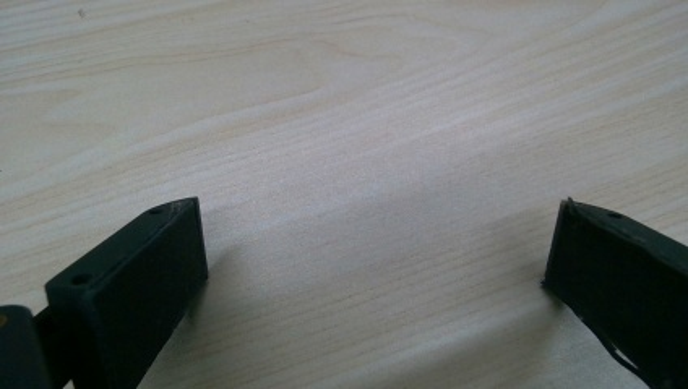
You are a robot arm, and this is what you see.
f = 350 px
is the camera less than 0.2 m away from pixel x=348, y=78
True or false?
True.

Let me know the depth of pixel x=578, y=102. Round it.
0.13 m.

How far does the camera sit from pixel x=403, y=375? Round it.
0.09 m.

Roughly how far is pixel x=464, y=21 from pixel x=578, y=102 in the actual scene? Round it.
0.06 m.

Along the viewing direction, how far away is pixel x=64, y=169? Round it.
0.12 m.

